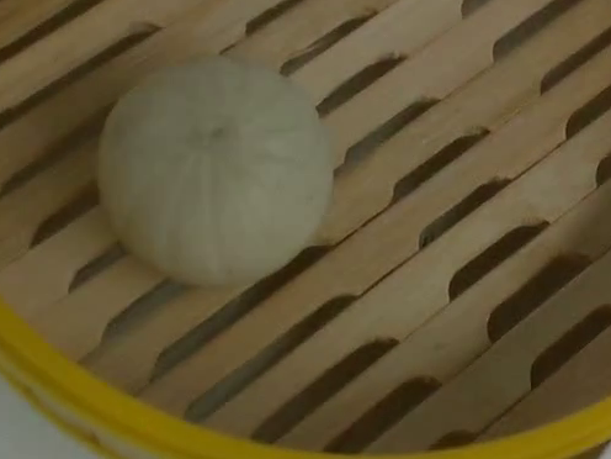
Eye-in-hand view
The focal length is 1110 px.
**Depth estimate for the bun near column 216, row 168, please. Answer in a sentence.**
The bun near column 216, row 168 lies at roughly 23.7 cm from the camera.

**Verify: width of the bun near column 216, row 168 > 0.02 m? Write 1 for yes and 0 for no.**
1

